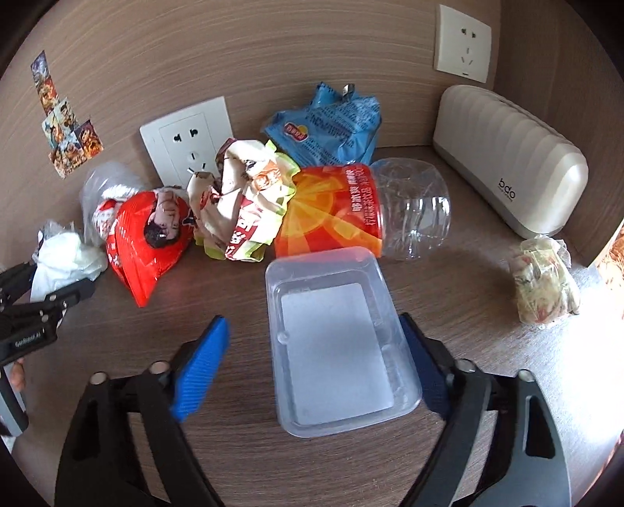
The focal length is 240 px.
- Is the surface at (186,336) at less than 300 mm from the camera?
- yep
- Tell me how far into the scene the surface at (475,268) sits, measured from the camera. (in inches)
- 5.5 in
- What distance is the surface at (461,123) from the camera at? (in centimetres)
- 17.4 cm
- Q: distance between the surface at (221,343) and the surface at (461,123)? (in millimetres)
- 265 mm
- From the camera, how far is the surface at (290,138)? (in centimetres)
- 17.0 cm
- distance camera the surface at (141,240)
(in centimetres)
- 12.7 cm
